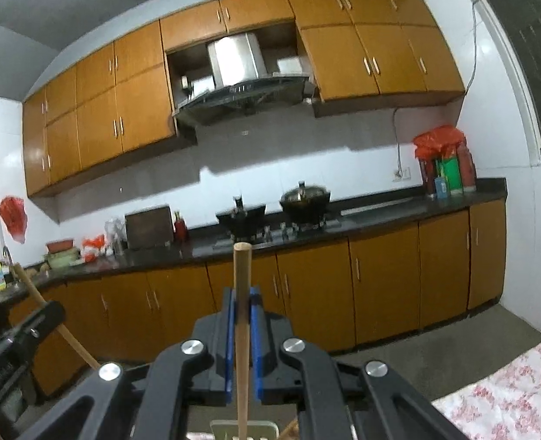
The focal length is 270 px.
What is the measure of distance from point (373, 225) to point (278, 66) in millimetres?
1379

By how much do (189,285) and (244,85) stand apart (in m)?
1.20

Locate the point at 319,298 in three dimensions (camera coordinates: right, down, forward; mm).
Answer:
(273, 420, 1395)

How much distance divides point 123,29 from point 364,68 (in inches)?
72.28

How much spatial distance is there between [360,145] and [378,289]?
1.05 m

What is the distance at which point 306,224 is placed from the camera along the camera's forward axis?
1.59 meters

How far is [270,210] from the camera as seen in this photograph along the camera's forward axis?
193.7cm

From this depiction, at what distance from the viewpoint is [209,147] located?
192.8 centimetres

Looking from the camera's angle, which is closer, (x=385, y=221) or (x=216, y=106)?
(x=385, y=221)

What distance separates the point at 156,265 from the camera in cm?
143.1

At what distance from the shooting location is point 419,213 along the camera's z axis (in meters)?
1.32

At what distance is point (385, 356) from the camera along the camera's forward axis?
1.32 m

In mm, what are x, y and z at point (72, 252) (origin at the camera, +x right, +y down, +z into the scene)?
(-1739, 281, 1881)

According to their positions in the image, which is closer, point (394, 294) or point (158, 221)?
point (394, 294)

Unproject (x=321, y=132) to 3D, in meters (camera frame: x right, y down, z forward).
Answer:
(0.381, -0.636, 1.868)

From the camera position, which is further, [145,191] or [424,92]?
[145,191]

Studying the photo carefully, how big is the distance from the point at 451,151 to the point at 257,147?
144.5cm

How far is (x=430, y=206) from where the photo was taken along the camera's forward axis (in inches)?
55.62

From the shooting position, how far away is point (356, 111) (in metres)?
1.81

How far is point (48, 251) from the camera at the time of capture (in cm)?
179.9

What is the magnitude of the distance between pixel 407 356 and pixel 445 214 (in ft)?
2.73
